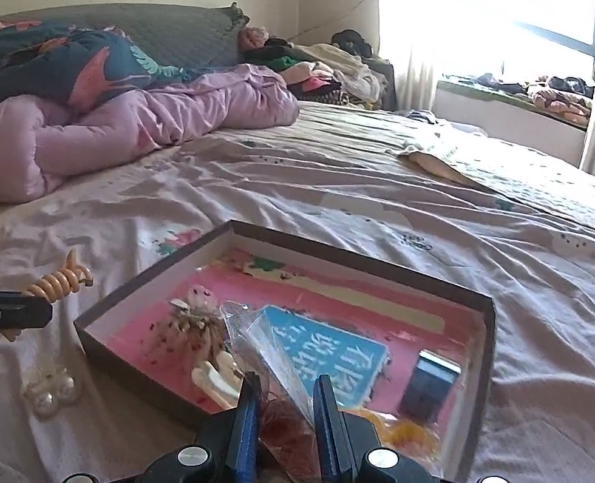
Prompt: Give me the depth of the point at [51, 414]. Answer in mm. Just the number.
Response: 203

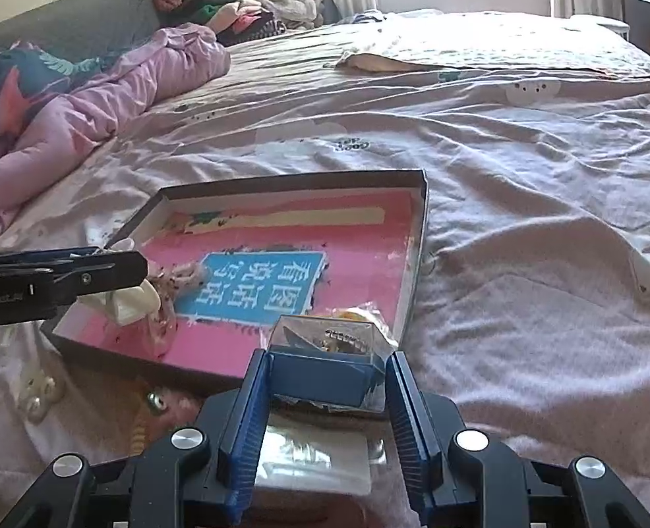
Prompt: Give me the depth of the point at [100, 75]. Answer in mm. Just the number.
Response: 914

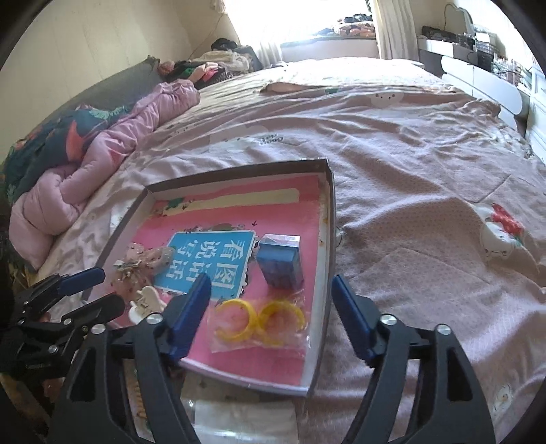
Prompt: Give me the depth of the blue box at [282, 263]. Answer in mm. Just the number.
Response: 149

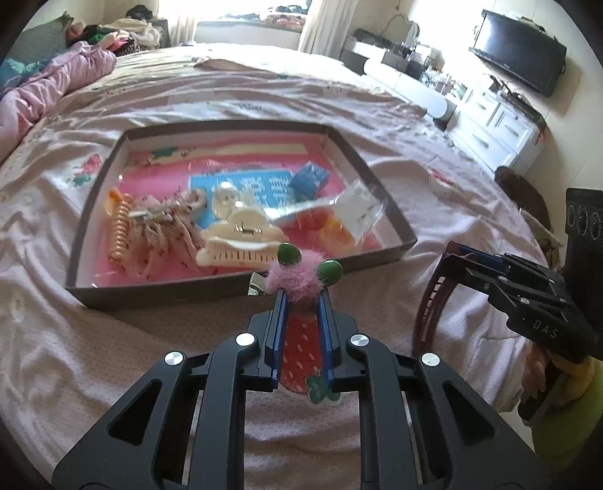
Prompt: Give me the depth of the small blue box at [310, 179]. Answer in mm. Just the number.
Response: 238

